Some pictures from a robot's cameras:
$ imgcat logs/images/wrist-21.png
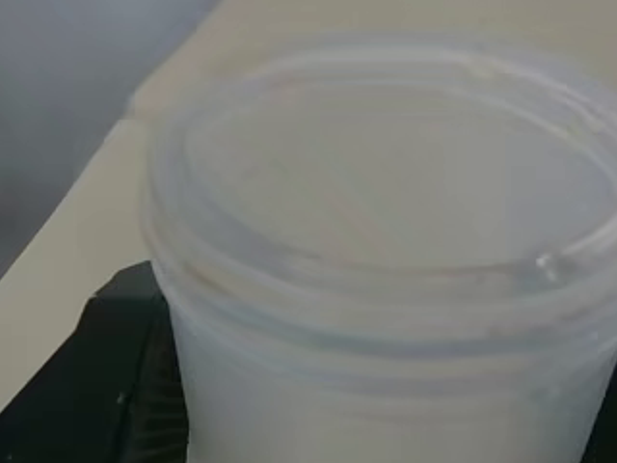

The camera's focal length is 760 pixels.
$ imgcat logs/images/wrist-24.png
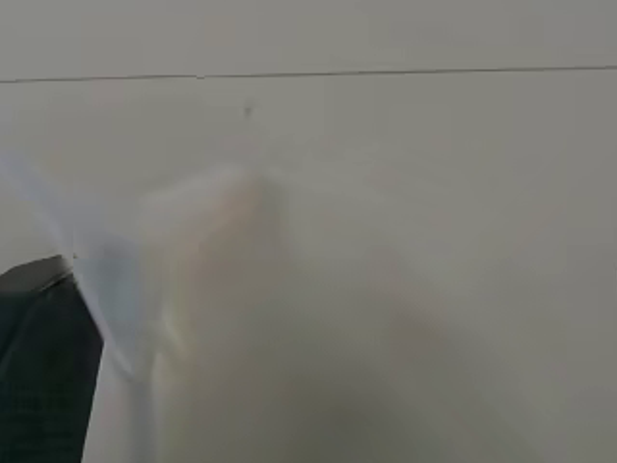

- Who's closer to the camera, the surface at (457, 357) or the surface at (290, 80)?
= surface at (457, 357)
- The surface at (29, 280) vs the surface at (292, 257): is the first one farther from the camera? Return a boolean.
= False
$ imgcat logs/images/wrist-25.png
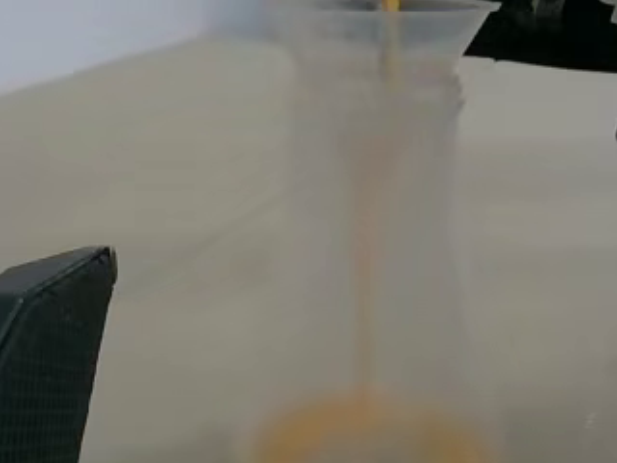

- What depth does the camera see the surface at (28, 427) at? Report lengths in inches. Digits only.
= 2.8
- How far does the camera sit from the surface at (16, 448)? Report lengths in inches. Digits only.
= 2.7
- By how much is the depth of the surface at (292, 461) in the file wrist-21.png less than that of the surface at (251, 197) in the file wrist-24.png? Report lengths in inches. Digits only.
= 3.6
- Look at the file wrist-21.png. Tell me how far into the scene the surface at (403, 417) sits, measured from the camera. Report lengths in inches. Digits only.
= 2.6
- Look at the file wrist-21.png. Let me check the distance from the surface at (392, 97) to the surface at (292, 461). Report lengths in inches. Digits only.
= 1.6
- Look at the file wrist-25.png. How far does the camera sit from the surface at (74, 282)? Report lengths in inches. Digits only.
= 3.5
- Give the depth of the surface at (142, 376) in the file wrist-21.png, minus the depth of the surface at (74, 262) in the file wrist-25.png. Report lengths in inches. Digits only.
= -1.1
